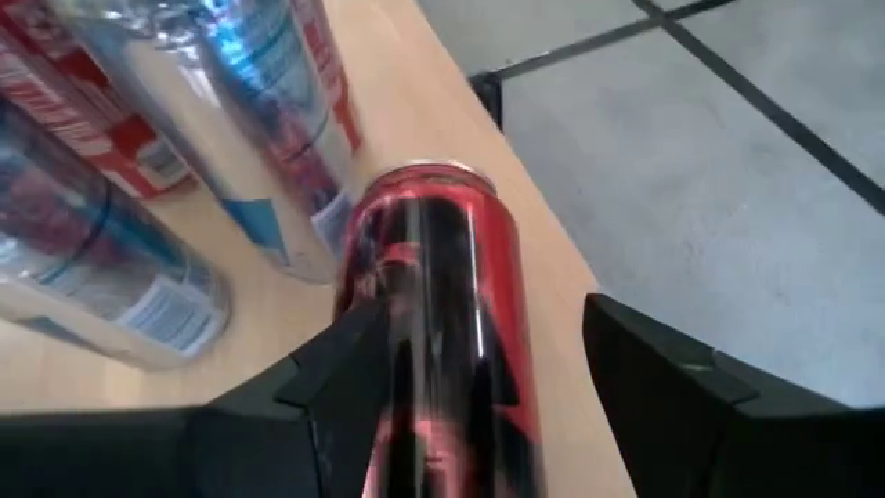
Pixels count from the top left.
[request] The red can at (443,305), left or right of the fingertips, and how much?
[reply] 1.1 centimetres left, approximately.
